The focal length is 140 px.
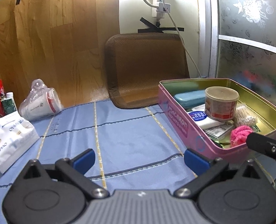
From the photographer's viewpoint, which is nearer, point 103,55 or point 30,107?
point 30,107

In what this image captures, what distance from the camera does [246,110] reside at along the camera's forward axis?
0.29 m

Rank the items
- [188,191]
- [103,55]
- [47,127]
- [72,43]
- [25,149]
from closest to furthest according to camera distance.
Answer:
[188,191] < [25,149] < [47,127] < [72,43] < [103,55]

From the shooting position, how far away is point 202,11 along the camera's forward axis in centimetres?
54.0

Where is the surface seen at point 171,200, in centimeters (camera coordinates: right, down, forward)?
(1.5, 3.9, 5.2)

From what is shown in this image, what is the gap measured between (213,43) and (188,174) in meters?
0.69

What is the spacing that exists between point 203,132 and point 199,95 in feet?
0.79

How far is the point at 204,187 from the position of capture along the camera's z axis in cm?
5.9

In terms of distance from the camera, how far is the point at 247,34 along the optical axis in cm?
40.1

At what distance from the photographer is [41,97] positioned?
409mm

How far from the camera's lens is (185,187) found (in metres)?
0.06

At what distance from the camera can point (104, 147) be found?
28.7 cm

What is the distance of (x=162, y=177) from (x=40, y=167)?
0.20 m

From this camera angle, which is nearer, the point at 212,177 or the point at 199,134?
the point at 212,177

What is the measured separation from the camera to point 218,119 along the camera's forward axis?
29.0cm

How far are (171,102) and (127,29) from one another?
0.39 metres

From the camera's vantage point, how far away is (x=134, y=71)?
557 mm

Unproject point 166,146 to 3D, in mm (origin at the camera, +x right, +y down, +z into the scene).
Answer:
(59, 71, 278)

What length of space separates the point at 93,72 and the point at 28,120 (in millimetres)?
320

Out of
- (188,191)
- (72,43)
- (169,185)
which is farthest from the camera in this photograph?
(72,43)

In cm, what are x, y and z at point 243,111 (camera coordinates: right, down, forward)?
(27.3, -0.2, 28.9)

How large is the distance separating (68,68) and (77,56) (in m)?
0.06

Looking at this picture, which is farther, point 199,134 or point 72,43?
point 72,43
